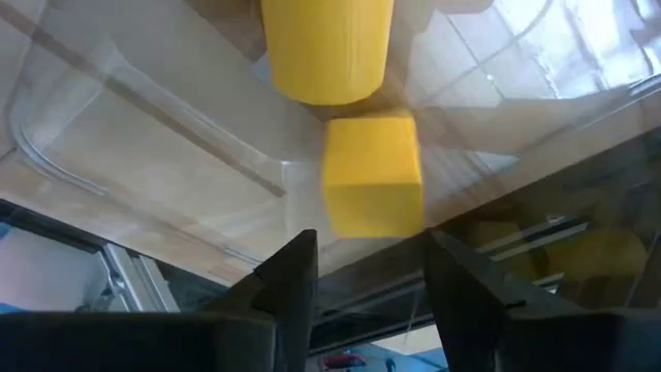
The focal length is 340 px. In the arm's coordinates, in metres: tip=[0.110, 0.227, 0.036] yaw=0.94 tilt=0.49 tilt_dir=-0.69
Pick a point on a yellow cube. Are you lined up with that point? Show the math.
Yellow cube: pixel (373, 177)
Spot straight below the gripper: (366, 232)
Offset right in the image: about 0.001 m
Offset up in the image: about 0.021 m
Image right, in the arm's axes = (cos(yaw), sin(yaw)) = (cos(0.94), sin(0.94)) = (0.590, 0.808)
Image up, in the arm's axes = (-sin(yaw), cos(yaw)) = (-0.808, 0.590)
Move = offset right * image right + offset up * image up = 0.001 * (0.590, 0.808) + 0.021 * (-0.808, 0.590) = (-0.016, 0.013) m
Target = tip + move = (0.110, 0.227) + (-0.016, 0.013) = (0.094, 0.240) m
Distance to move = sqrt((-0.016)^2 + 0.013^2) = 0.021 m
Lined up (within 0.02 m)? 0.021 >= 0.02, so no
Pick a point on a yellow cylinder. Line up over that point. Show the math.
Yellow cylinder: pixel (325, 47)
Spot straight below the gripper: (366, 232)
Offset right in the image: about -0.013 m
Offset up in the image: about 0.057 m
Image right, in the arm's axes = (cos(yaw), sin(yaw)) = (cos(0.94), sin(0.94)) = (0.590, 0.808)
Image up, in the arm's axes = (-sin(yaw), cos(yaw)) = (-0.808, 0.590)
Move = offset right * image right + offset up * image up = -0.013 * (0.590, 0.808) + 0.057 * (-0.808, 0.590) = (-0.054, 0.023) m
Target = tip + move = (0.110, 0.227) + (-0.054, 0.023) = (0.056, 0.250) m
Distance to move = sqrt((-0.054)^2 + 0.023^2) = 0.059 m
Lined up to begin with (within 0.02 m)? 0.059 >= 0.02, so no
